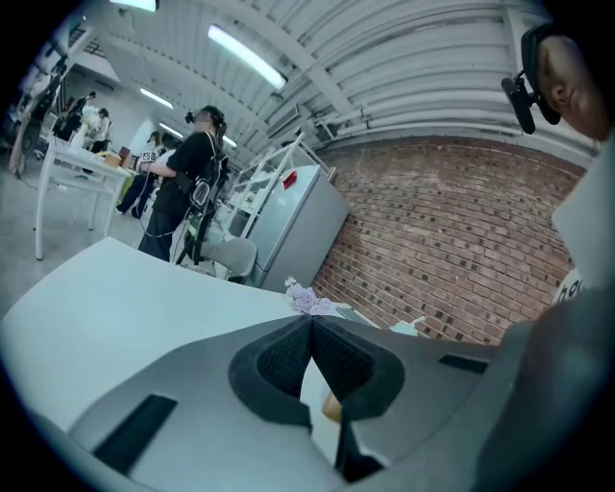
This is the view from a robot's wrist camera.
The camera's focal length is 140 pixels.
Tell me the distance from the viewpoint to the surface at (309, 277).
Answer:
Approximately 1.277m.
Straight-line distance, the surface at (224, 265) to the surface at (317, 214)?
Answer:
Approximately 0.834m.
Any idea how far the surface at (245, 234) is from the surface at (370, 270)?
Answer:
Approximately 1.159m.
Find the depth of the surface at (370, 270).
Answer:
Approximately 1.085m.
Can you estimate how far the surface at (416, 164) is from the surface at (388, 293)?
Answer:
Approximately 1.185m.
